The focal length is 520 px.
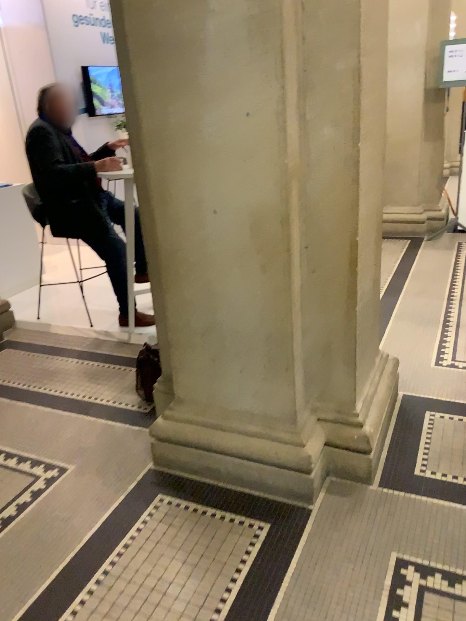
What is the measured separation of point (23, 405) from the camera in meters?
2.83

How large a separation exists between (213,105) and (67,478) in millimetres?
1625

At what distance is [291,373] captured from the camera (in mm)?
1909

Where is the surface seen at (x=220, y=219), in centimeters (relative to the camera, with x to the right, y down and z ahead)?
(-4, -31, 179)

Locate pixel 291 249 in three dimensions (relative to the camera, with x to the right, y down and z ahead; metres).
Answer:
(0.20, -0.21, 1.75)

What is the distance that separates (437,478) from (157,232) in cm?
146

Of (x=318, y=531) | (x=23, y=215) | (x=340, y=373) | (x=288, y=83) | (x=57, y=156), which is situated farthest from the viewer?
(x=23, y=215)

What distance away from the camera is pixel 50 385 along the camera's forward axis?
3016 millimetres

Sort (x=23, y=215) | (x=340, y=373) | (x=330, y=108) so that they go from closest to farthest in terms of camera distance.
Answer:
(x=330, y=108), (x=340, y=373), (x=23, y=215)

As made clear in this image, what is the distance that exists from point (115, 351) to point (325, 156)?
2085 millimetres

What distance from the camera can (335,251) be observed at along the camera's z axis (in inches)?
72.5

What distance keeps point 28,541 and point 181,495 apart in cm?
59

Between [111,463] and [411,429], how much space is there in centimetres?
136

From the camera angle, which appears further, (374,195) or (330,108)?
(374,195)

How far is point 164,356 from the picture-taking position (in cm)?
218

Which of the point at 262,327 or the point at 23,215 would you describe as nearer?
the point at 262,327

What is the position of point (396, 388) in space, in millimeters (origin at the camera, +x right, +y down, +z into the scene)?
(799, 380, 2537)

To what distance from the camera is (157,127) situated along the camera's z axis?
1765mm

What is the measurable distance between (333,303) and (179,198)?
677 mm

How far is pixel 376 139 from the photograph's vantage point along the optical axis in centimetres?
191

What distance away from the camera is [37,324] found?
3857mm

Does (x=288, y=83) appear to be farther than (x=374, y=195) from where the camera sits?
No

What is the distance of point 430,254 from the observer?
15.6 feet
